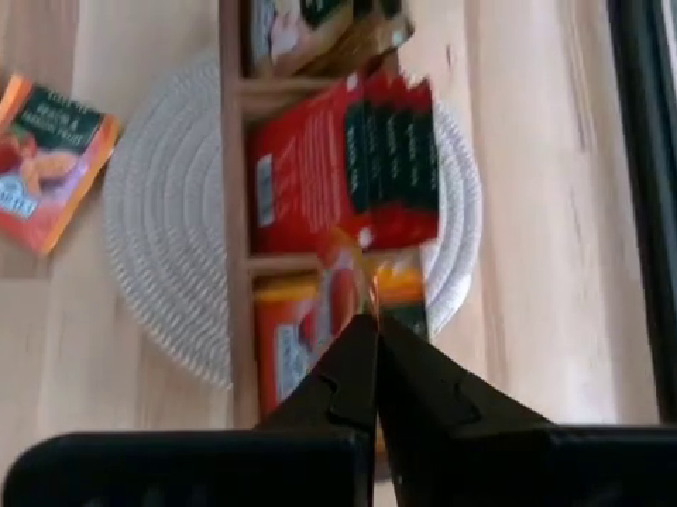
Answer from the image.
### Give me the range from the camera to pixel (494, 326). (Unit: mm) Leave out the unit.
245

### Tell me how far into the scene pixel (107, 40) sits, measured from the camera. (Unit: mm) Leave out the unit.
249

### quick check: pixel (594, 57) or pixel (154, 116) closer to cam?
pixel (154, 116)

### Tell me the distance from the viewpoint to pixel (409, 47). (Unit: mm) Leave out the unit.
269

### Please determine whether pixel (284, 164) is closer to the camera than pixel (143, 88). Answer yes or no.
yes

